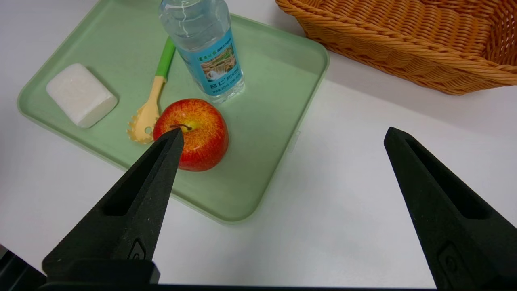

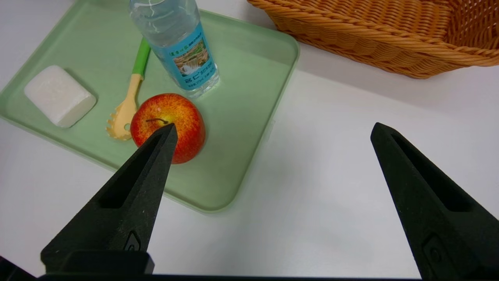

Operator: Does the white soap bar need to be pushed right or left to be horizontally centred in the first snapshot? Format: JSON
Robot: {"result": "right"}
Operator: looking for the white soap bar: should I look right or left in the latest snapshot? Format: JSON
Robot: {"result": "left"}
